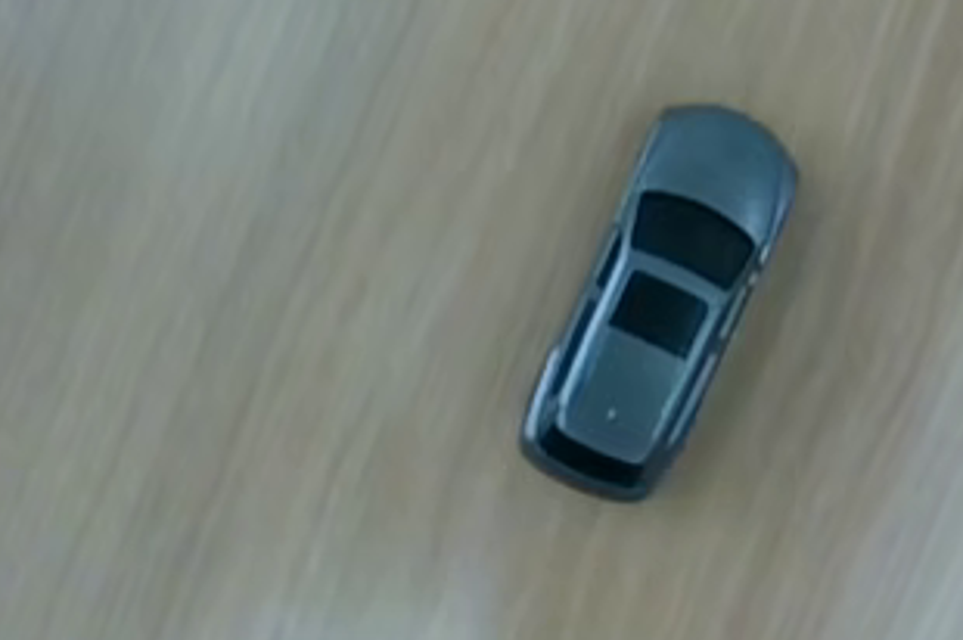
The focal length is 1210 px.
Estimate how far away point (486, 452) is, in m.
0.217
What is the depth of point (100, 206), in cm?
21.2
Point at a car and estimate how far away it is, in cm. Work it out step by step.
Position in the image: (712, 187)
Edges: (577, 487), (744, 116)
Size in the image = sqrt((744 - 577)^2 + (487 - 116)^2) = 407 px
True size ≈ 6.9 cm
Distance = focal length * true size / size in the image = 1210 * 6.9 / 407 = 20.5 cm
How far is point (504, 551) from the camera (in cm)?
21.9
